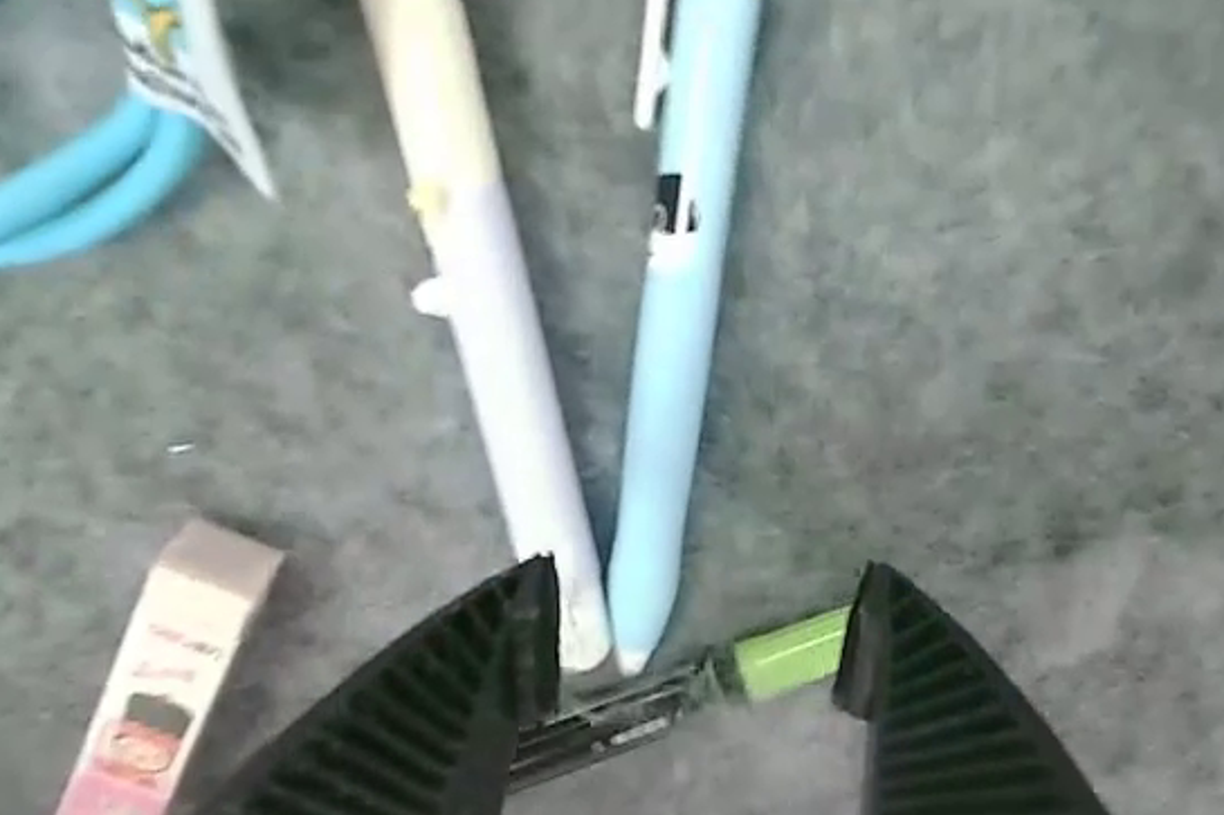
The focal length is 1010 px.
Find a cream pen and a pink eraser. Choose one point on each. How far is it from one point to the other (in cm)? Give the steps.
Cream pen: at (468, 277), depth ≈ 14.5 cm
Pink eraser: at (151, 685), depth ≈ 15.6 cm
Gap across the image ≈ 7.9 cm
Depth gap = 15.6 - 14.5 = 1.1 cm
Distance = sqrt(gap across the image^2 + depth gap^2) = sqrt(7.9^2 + 1.1^2) = 8.0 cm
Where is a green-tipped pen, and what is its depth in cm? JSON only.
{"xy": [787, 656], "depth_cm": 16.9}
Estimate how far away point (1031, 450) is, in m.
0.17
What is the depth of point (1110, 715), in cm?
18.4
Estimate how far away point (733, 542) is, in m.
0.17
